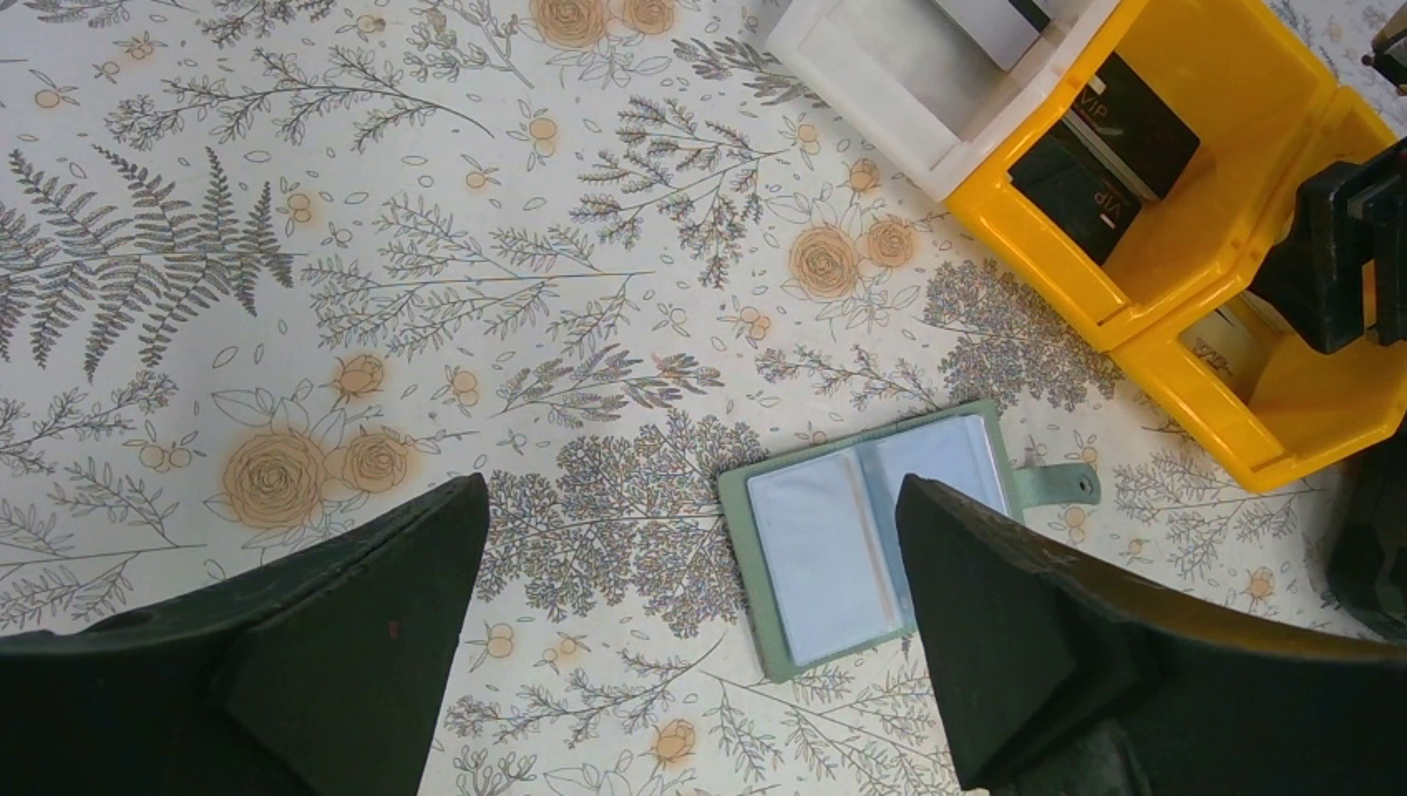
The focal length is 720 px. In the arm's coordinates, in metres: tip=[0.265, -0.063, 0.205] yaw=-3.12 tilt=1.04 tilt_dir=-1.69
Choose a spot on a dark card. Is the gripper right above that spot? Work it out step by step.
Dark card: at (1062, 178)
Going straight down, the gripper lands at: (606, 506)
Offset right in the image ≈ 0.255 m
Offset up in the image ≈ 0.189 m
Image right, in the arm's axes = (cos(yaw), sin(yaw)) = (cos(-3.12), sin(-3.12)) = (-1.000, -0.022)
Image up, in the arm's axes = (-sin(yaw), cos(yaw)) = (0.022, -1.000)
Move = offset right * image right + offset up * image up = 0.255 * (-1.000, -0.022) + 0.189 * (0.022, -1.000) = (-0.251, -0.195) m
Goal = tip + move = (0.265, -0.063) + (-0.251, -0.195) = (0.014, -0.258) m
Distance to move = sqrt((-0.251)^2 + (-0.195)^2) = 0.318 m
Lined up (within 0.02 m)? 0.318 >= 0.02, so no
